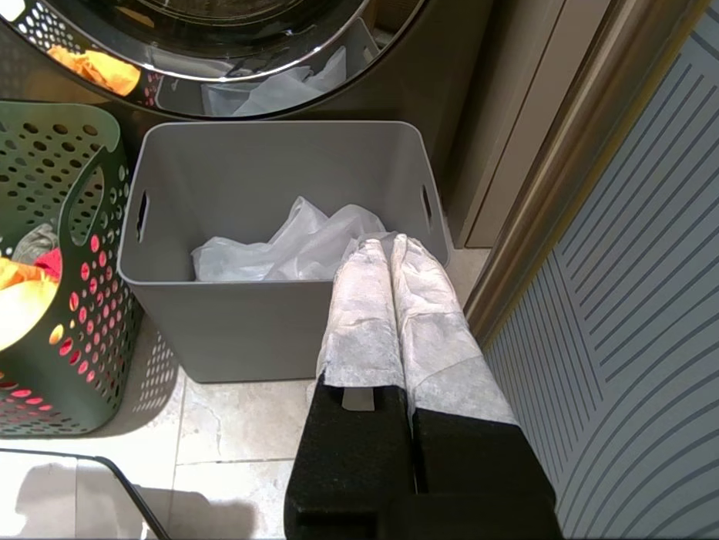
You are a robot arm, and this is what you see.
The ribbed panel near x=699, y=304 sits 25.4 centimeters from the camera.
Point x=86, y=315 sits 56.3 centimeters from the camera.
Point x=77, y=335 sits 54.8 centimeters from the camera.
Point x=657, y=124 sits 28.1 centimeters from the camera.
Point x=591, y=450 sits 35.1 centimeters from the camera.
